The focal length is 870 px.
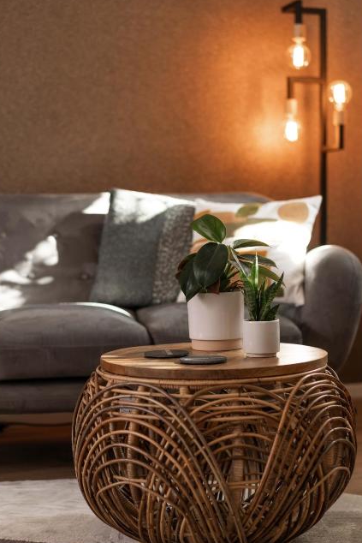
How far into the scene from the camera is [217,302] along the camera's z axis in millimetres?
2103

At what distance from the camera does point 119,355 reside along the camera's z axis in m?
2.03

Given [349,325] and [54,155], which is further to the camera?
[54,155]

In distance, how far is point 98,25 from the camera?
3.98 meters

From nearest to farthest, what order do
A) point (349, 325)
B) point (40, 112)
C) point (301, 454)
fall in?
point (301, 454) → point (349, 325) → point (40, 112)

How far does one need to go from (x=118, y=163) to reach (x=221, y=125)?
541mm

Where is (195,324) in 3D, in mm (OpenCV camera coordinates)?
(36, 129, 2136)

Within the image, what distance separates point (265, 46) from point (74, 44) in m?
0.94

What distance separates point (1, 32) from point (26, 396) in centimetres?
182

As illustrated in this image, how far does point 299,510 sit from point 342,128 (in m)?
2.57

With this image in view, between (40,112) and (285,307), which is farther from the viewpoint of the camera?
(40,112)

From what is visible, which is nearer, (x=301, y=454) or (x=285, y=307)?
(x=301, y=454)

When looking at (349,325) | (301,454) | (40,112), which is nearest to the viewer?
(301,454)

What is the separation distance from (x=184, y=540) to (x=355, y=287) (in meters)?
1.44

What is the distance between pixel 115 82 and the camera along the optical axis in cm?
401

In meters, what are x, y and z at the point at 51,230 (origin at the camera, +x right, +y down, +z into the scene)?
(-0.52, -0.16, 3.54)

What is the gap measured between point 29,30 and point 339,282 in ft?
6.08

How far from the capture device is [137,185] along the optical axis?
4064 mm

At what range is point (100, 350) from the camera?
9.27 feet

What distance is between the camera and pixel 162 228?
3.45 m

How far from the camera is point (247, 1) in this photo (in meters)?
4.20

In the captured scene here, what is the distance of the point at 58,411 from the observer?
2.85m

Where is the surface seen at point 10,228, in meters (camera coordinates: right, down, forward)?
(-0.68, -0.17, 3.51)
